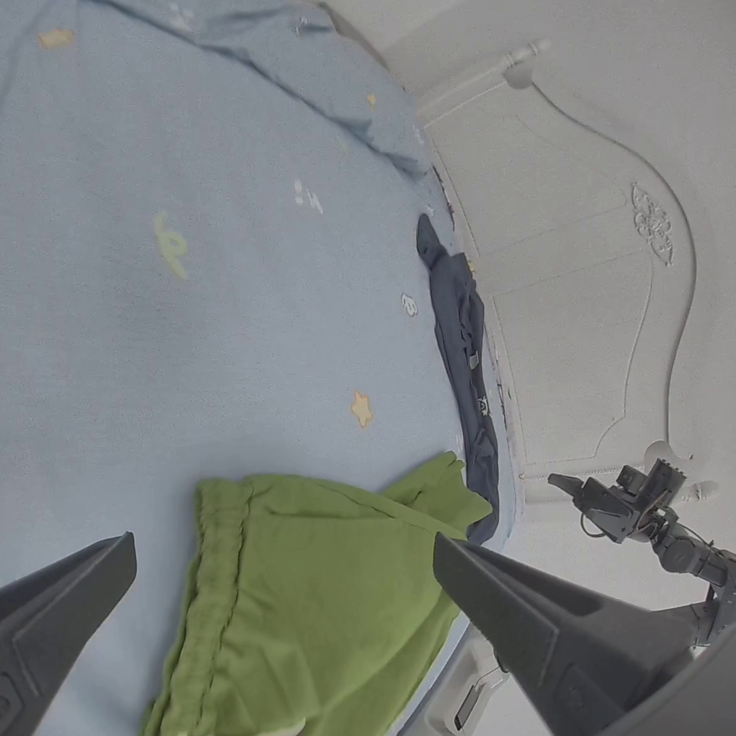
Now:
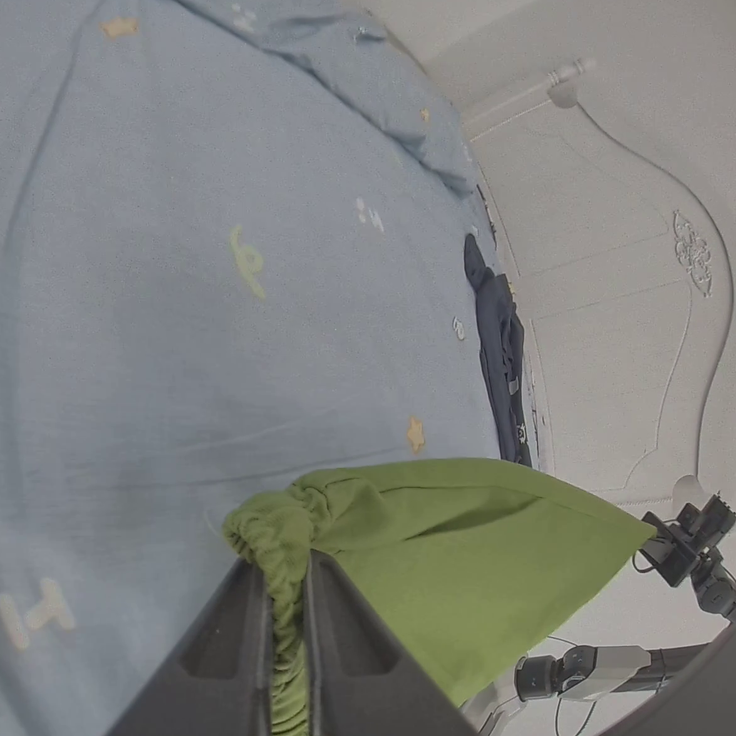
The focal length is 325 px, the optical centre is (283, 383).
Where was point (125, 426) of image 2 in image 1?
[47, 402]
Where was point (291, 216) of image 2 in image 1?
[218, 200]
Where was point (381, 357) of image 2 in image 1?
[319, 333]
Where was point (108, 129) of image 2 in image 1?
[34, 130]
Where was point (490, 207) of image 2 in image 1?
[447, 188]
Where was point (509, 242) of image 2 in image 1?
[467, 221]
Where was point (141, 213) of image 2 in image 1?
[63, 205]
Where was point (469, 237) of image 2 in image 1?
[423, 217]
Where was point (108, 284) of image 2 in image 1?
[30, 272]
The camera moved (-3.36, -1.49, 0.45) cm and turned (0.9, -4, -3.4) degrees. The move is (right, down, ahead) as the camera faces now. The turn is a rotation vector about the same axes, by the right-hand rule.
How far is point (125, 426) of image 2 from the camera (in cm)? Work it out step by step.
In image 1: (47, 402)
Lens distortion: too large to triangulate
Depth ≈ 14.2 cm
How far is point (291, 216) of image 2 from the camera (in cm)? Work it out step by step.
In image 1: (218, 200)
Lens distortion: too large to triangulate
Depth ≈ 24.3 cm
